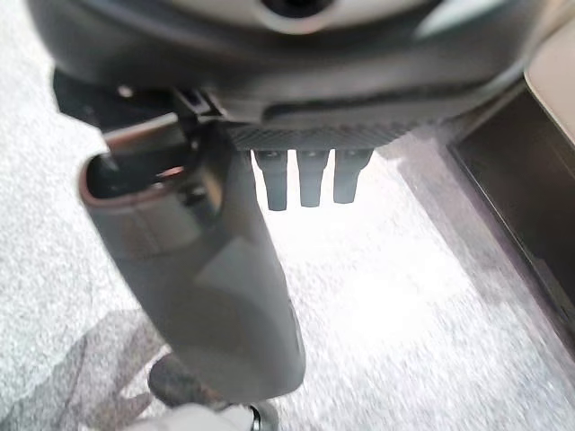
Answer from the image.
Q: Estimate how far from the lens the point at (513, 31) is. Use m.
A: 0.039 metres.
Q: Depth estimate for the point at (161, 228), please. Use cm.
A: 5.5 centimetres.
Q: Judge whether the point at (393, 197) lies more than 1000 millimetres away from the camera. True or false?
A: False.
